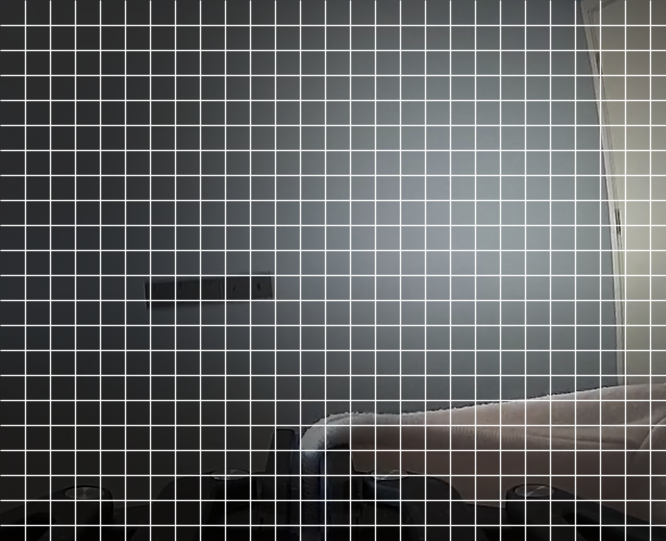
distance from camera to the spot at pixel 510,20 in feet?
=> 8.3 ft
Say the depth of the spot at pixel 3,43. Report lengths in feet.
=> 6.4 ft
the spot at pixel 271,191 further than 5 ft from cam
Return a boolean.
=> true
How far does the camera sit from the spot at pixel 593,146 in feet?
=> 8.5 ft
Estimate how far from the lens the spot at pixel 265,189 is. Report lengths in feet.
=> 7.3 ft
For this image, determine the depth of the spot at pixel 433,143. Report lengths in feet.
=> 7.9 ft
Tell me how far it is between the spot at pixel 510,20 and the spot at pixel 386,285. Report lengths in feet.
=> 4.0 ft
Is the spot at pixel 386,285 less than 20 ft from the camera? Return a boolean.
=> true
